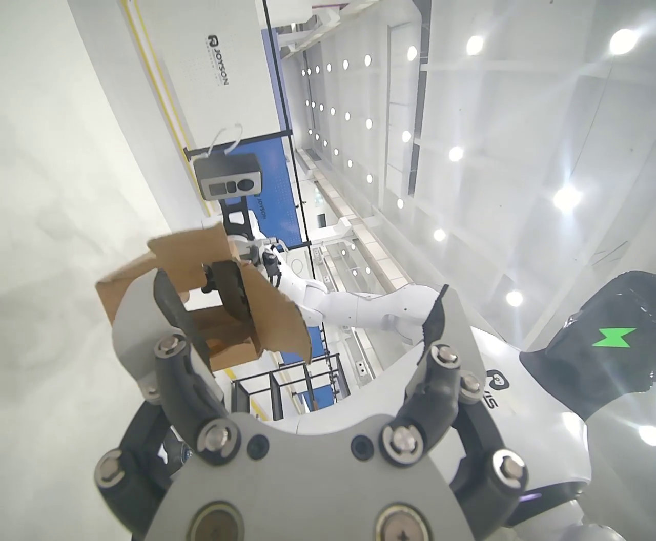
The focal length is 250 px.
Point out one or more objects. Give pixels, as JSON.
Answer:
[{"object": "carton", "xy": [205, 267]}]

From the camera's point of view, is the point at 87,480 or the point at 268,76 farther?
the point at 268,76

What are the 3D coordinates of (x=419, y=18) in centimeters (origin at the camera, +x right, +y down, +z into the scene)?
(180.7, -434.2, 380.9)

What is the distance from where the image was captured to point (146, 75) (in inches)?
78.78

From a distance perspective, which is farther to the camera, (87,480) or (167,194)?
(167,194)

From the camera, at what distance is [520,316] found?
13.043ft

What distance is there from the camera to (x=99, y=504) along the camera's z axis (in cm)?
23.0

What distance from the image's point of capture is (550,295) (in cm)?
348.3

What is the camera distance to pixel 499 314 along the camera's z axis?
429.9cm

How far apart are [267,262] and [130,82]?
2.414 metres

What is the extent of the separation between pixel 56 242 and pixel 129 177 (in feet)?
0.781

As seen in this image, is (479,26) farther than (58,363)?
Yes

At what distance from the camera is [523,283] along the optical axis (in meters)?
3.783

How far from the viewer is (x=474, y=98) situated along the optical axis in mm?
3557

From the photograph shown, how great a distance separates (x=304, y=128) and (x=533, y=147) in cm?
586.1

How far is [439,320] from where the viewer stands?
0.326 feet

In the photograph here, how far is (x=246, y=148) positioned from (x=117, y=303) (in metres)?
2.959

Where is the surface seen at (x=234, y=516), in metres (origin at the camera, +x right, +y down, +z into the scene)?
(-0.016, 0.048, 0.046)
